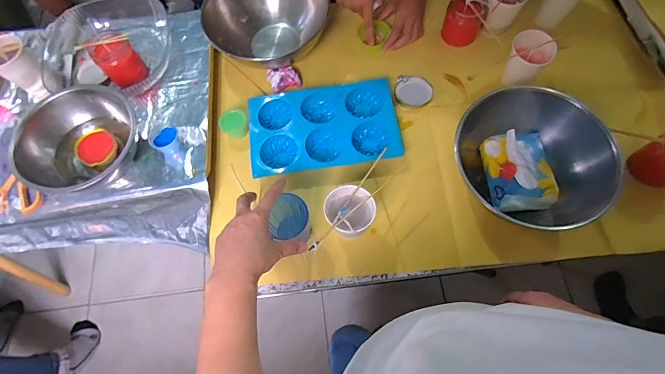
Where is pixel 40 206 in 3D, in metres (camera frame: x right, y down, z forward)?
(-0.479, 0.032, 0.607)

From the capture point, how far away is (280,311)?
121.0 centimetres

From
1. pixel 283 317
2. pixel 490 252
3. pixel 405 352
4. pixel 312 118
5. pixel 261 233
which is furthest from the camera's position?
pixel 283 317

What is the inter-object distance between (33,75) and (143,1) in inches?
9.48

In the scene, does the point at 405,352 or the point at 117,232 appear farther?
the point at 117,232

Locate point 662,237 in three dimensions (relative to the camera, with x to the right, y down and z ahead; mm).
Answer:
(510, 78, 571)

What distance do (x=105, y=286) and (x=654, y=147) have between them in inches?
59.41

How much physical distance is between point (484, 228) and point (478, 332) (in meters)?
0.333

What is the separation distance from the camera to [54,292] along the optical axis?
1243 millimetres

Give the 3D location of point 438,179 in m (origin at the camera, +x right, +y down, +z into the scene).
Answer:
(0.182, -0.012, 0.637)

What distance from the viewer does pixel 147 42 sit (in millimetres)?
718

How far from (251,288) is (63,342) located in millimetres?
1161

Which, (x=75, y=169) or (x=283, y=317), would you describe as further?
(x=283, y=317)

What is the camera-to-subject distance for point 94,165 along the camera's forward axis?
605 mm

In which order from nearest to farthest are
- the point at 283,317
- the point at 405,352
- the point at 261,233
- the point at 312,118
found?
the point at 405,352 → the point at 261,233 → the point at 312,118 → the point at 283,317

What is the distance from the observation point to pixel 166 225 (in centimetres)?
68.2

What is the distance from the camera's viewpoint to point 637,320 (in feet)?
3.612

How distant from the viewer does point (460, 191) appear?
62.1 cm

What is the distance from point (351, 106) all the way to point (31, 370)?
1.070m

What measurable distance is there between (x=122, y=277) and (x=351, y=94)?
1081mm

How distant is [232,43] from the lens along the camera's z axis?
0.722 m

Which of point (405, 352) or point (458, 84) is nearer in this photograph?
point (405, 352)

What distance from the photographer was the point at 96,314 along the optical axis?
4.057ft
